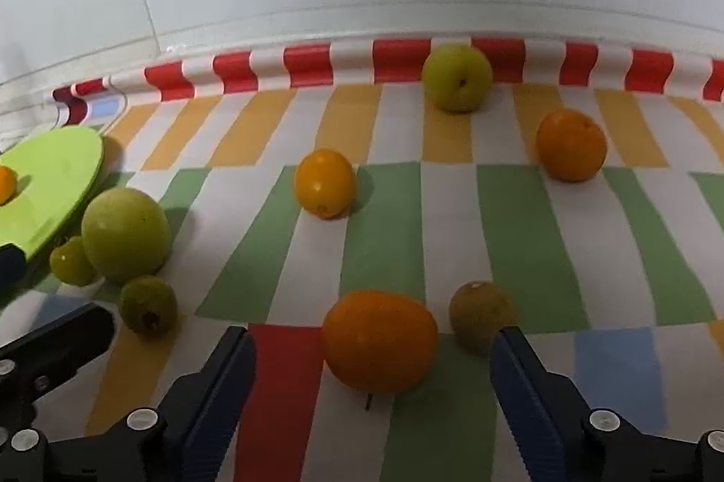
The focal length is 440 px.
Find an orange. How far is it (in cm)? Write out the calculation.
Location: (380, 339)
Edge pixels: (323, 341), (438, 341)
Span in pixels = 438 - 323 = 115 px
Actual span ≈ 3.9 cm
Distance from the camera = focal length · actual span / span in pixels = 440 · 3.9 / 115 = 14.9 cm
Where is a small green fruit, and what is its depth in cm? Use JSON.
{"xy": [148, 304], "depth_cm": 16.9}
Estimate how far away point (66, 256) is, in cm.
19.4
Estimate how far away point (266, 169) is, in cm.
26.9
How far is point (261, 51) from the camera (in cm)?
32.8
